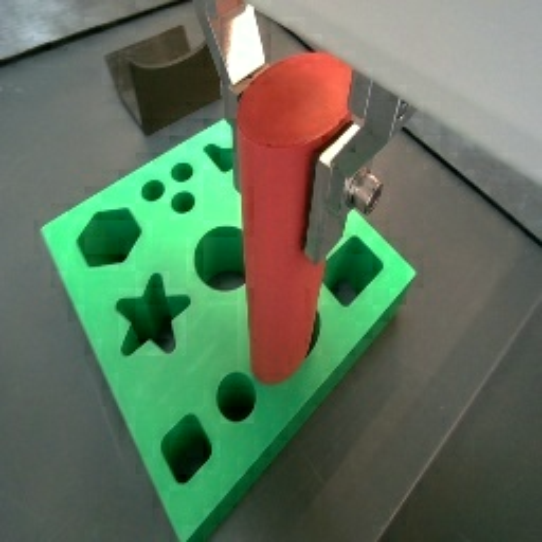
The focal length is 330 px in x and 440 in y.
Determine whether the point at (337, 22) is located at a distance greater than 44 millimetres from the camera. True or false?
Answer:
True
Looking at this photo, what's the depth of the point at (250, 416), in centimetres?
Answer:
The camera is separated from the point at (250, 416) by 22.1 centimetres.
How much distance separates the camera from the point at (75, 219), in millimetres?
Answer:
From the lens, the point at (75, 219) is about 294 millimetres away.
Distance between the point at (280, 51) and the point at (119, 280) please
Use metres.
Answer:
The distance separating the point at (280, 51) and the point at (119, 280) is roughly 0.407 metres.
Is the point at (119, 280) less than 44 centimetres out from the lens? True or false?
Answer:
True
